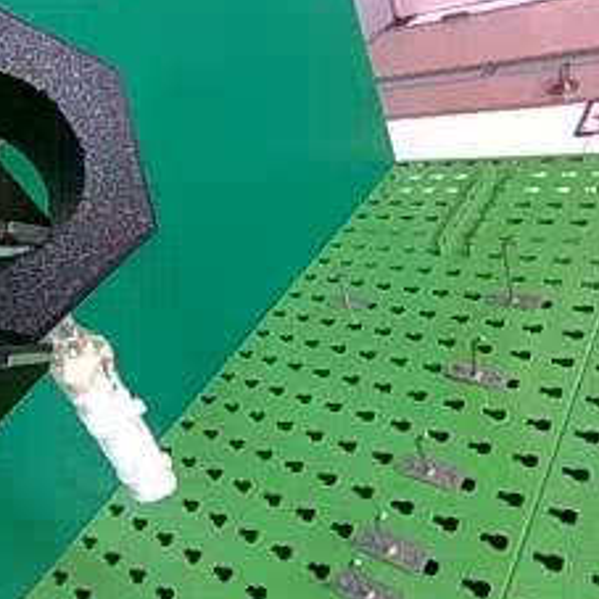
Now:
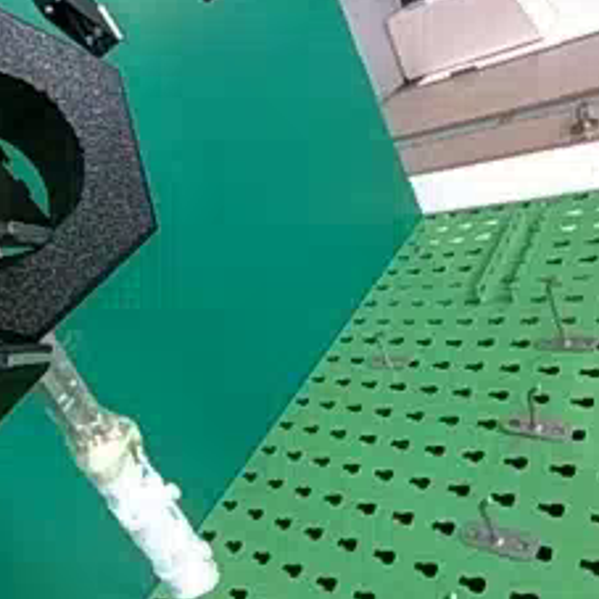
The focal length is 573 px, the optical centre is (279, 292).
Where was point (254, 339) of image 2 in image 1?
[222, 270]
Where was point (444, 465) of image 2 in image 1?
[390, 402]
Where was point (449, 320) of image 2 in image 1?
[409, 268]
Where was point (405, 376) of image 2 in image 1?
[361, 317]
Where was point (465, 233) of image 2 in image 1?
[436, 184]
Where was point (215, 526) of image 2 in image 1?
[171, 442]
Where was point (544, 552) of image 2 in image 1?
[468, 483]
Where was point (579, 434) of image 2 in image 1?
[513, 382]
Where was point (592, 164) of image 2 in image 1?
[565, 127]
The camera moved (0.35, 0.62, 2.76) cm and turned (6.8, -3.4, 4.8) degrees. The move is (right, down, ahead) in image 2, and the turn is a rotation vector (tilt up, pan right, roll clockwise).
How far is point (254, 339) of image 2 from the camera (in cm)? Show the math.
In image 1: (222, 270)
Lens distortion: small
Without the rotation = (222, 270) rotated by (-6.8, 3.4, -4.8) degrees = (257, 341)
Shift in x = 257 - 254 = 3 px, too small to triangulate
Depth by eye ≈ 87.2 cm
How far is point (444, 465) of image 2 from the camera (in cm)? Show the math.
In image 1: (390, 402)
Lens distortion: small
Without the rotation = (390, 402) rotated by (-6.8, 3.4, -4.8) degrees = (442, 465)
Shift in x = 442 - 444 = -2 px, too small to triangulate
Depth by eye ≈ 67.8 cm
